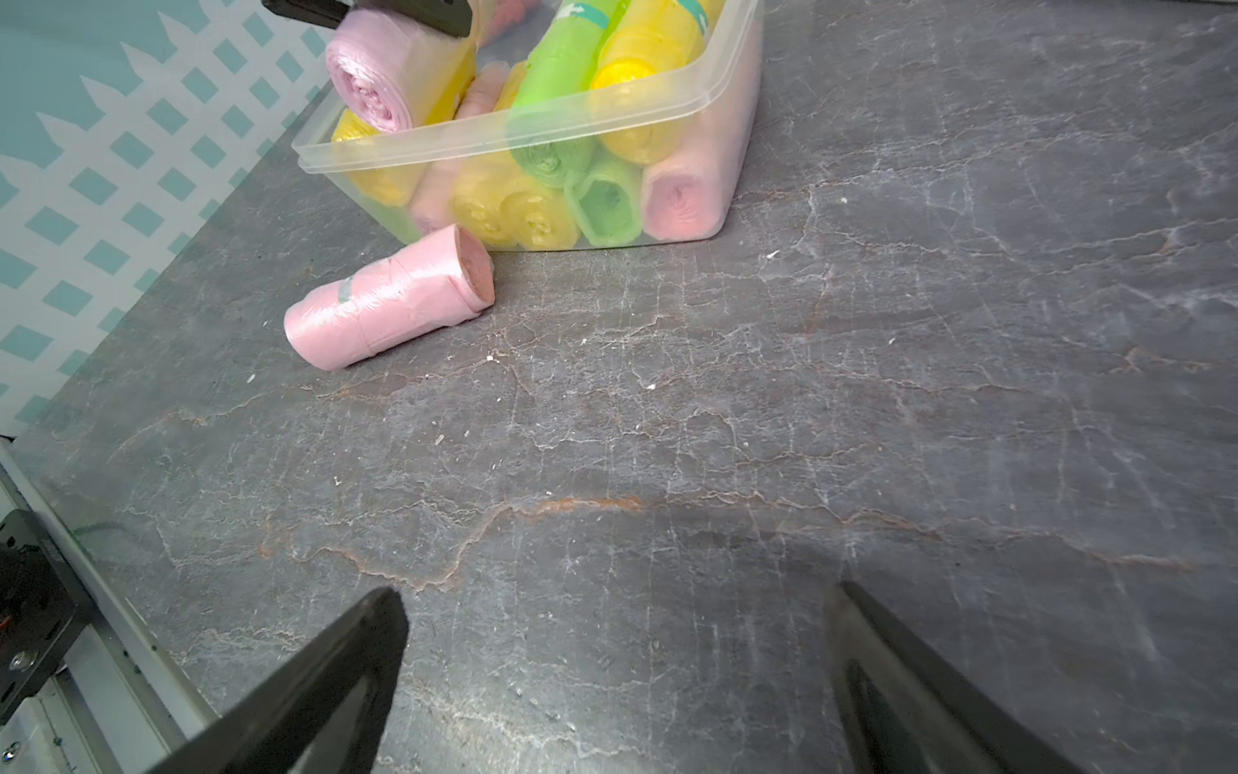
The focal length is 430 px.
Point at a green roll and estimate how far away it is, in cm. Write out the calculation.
Position in the image: (603, 191)
Endpoints: (568, 199), (640, 197)
Apparent span = √((640 − 568)² + (199 − 197)²) = 72 px
Real span ≈ 4.3 cm
Distance = focal length × real span / apparent span = 430 × 4.3 / 72 = 25.7 cm
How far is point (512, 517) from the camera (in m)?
0.219
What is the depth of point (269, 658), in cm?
22.9
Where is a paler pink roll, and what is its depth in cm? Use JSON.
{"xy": [427, 208], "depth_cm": 29.8}
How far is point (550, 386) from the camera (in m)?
0.249
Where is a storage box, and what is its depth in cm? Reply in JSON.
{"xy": [690, 106], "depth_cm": 17.9}
